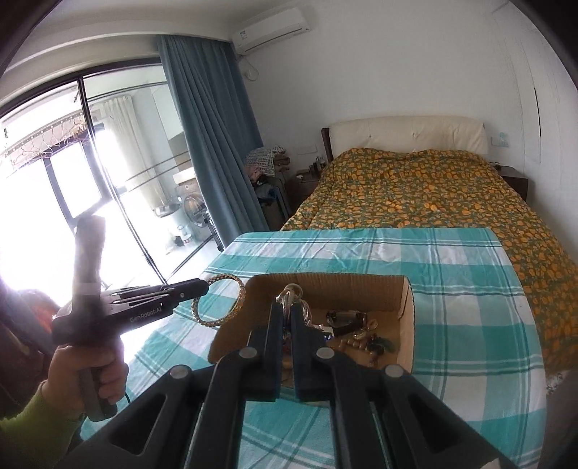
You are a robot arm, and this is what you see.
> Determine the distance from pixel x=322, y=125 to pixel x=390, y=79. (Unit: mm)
910 mm
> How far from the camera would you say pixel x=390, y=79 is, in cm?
147.9 cm
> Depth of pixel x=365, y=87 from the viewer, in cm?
163.8 cm
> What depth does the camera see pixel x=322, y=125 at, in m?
2.076 m
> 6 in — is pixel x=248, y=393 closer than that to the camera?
yes
